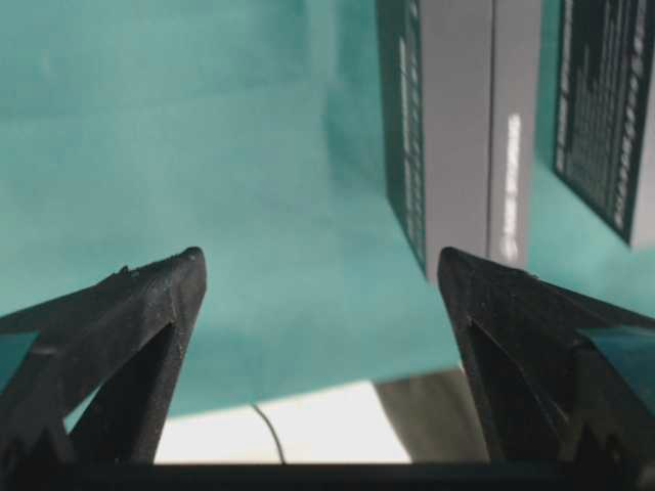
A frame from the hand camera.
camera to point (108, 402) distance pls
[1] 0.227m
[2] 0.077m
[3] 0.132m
3
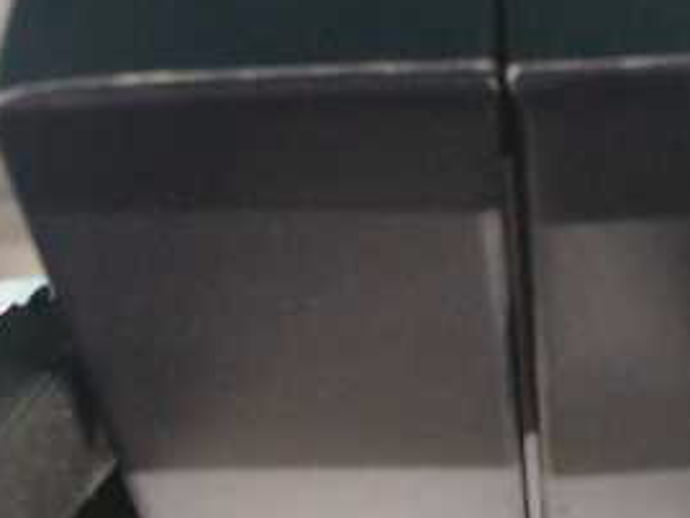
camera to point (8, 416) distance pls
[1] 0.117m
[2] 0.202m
1
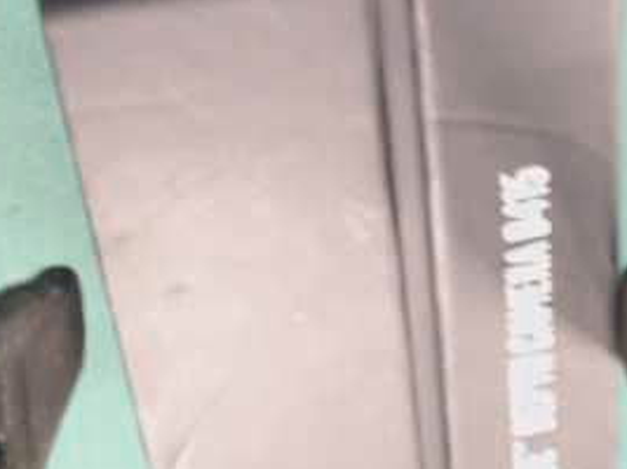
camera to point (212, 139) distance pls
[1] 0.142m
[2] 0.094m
1
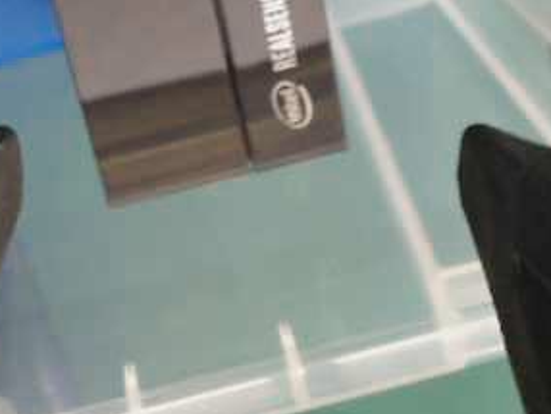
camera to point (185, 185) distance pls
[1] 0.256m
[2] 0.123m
1
